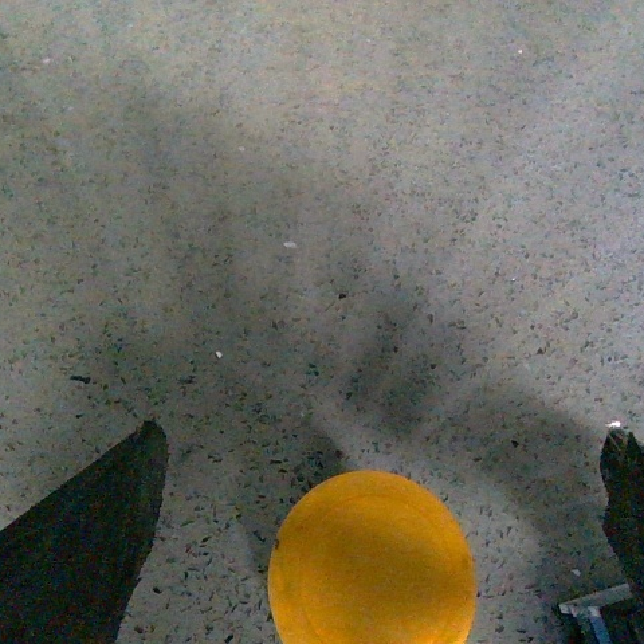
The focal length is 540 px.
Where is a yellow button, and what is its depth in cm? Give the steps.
Position in the image: (372, 566)
Edge pixels: (271, 557), (471, 557)
Size in the image = 471 − 271 = 200 px
Actual size ≈ 3.7 cm
Depth = focal length × actual size / size in the image = 540 × 3.7 / 200 = 10.0 cm
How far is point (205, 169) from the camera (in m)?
0.241
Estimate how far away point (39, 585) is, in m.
0.065
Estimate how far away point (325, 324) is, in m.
0.206
